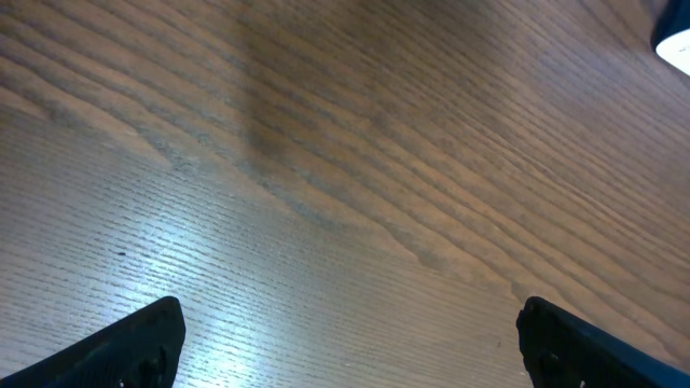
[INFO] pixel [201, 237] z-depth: 19.8 cm
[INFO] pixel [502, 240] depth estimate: 24.7 cm
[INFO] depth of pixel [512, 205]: 24.3 cm
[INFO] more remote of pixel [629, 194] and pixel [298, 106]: pixel [629, 194]
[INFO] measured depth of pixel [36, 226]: 17.8 cm
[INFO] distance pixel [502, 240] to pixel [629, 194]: 11.3 cm
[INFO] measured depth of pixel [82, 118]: 17.4 cm
